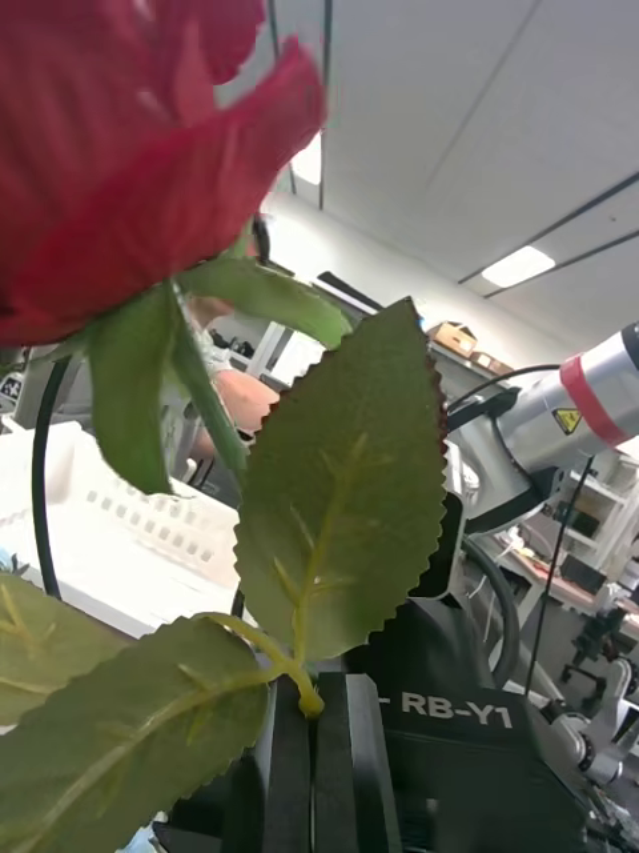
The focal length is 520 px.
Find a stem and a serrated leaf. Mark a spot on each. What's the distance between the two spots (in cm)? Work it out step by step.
Stem: pixel (309, 700), depth ≈ 9.1 cm
Serrated leaf: pixel (345, 496), depth ≈ 8.9 cm
Difference across the image ≈ 3.7 cm
Depth difference = 9.1 - 8.9 = 0.2 cm
Distance = √(difference across the image² + depth difference²) = √(3.7² + 0.2²) = 3.7 cm
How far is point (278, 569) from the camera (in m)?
0.093
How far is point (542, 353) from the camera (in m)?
5.235
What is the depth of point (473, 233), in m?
4.208
